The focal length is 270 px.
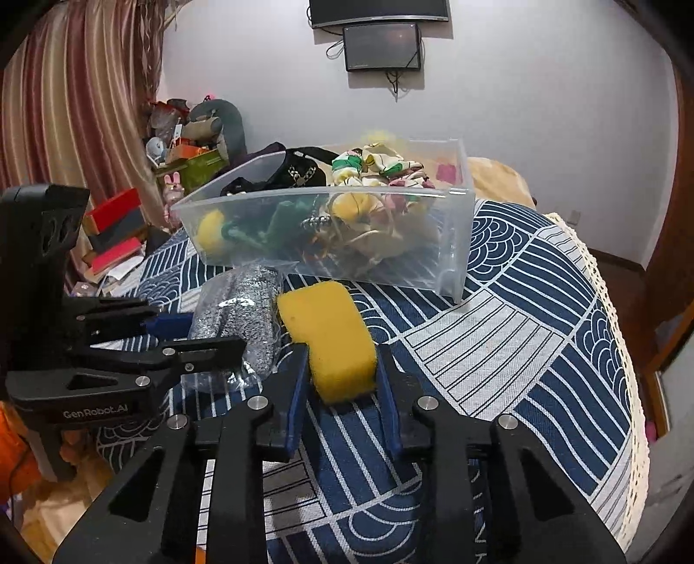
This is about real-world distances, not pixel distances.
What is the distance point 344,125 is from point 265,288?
1.509 meters

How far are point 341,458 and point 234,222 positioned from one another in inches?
6.96

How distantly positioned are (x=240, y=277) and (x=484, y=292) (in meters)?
0.165

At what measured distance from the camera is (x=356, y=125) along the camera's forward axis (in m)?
1.325

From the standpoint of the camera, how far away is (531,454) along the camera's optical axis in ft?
0.165

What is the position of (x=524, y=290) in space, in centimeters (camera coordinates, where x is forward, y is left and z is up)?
(15.0, -12.6, -0.1)

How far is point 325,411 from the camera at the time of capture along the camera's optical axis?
12.0cm

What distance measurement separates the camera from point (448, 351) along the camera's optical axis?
0.448 ft

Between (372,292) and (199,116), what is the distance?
6.353 ft

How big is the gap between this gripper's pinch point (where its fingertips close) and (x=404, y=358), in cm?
3.6

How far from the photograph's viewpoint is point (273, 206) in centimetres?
17.0

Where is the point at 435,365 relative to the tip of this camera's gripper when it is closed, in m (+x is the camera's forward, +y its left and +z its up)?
(0.002, -0.050, -0.004)

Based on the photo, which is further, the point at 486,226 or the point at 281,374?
the point at 486,226

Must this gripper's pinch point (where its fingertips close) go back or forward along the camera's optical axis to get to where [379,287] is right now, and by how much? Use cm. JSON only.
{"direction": "forward", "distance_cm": 5.5}

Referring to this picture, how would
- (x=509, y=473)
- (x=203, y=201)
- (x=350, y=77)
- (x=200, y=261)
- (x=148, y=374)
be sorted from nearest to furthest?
(x=509, y=473) < (x=148, y=374) < (x=203, y=201) < (x=200, y=261) < (x=350, y=77)

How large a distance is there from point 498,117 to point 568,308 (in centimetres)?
146.3

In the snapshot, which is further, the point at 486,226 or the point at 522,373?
the point at 486,226

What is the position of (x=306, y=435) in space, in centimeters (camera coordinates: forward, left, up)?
(11.1, 1.5, -6.9)

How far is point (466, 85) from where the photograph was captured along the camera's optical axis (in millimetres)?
973

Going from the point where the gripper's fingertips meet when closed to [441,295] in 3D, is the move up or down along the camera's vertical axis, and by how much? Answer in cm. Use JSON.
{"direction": "up", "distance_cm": 3.2}

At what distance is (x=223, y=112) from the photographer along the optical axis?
4.425 ft

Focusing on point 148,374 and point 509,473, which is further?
point 148,374

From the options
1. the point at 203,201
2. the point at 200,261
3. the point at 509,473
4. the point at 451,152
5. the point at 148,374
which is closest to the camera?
the point at 509,473

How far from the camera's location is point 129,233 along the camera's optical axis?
88.7 centimetres

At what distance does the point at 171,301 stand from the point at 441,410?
0.250 m

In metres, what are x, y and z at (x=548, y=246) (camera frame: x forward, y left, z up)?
(0.163, -0.167, 0.034)

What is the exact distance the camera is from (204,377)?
0.453 ft
